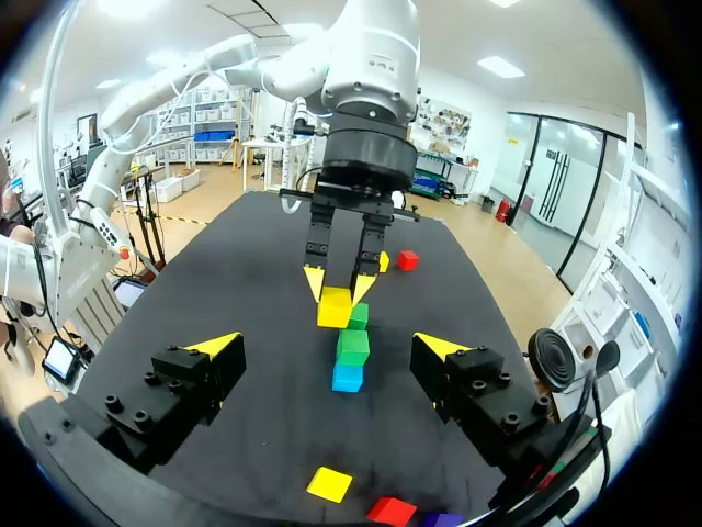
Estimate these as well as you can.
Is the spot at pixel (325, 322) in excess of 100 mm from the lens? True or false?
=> true
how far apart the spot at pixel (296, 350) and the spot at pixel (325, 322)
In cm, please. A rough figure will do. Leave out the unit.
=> 9
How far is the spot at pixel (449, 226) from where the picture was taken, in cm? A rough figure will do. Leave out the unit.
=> 283
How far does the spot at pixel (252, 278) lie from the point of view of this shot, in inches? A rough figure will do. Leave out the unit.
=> 15
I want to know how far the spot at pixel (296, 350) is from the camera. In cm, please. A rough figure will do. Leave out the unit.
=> 28
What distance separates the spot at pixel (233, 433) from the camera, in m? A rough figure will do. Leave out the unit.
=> 0.17
